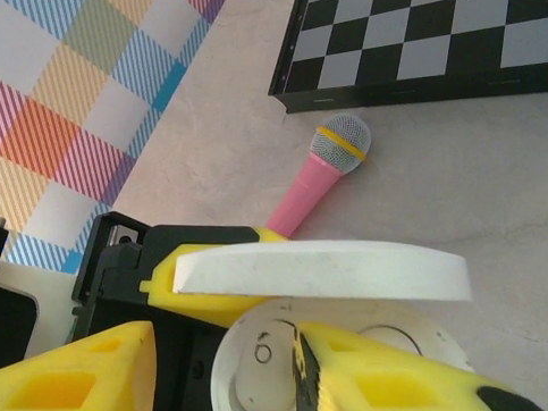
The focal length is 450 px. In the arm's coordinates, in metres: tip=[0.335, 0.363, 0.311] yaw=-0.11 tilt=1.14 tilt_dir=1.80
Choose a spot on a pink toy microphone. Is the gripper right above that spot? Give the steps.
Pink toy microphone: at (342, 141)
Going straight down, the gripper lands at: (267, 357)
Error right in the image ≈ -0.040 m (as if seen from straight overhead; perspective puts the point's pixel right of the landing spot)
Error up in the image ≈ 0.221 m
Image right, in the arm's axes = (cos(yaw), sin(yaw)) = (cos(-0.11), sin(-0.11)) = (0.994, -0.110)
Image up, in the arm's axes = (-sin(yaw), cos(yaw)) = (0.110, 0.994)
Move = error right * image right + error up * image up = -0.040 * (0.994, -0.110) + 0.221 * (0.110, 0.994) = (-0.015, 0.224) m
New position = tip + move = (0.335, 0.363) + (-0.015, 0.224) = (0.320, 0.587) m
Length of the move = sqrt((-0.015)^2 + 0.224^2) = 0.225 m
Lined up (within 0.02 m)? 0.225 >= 0.02, so no
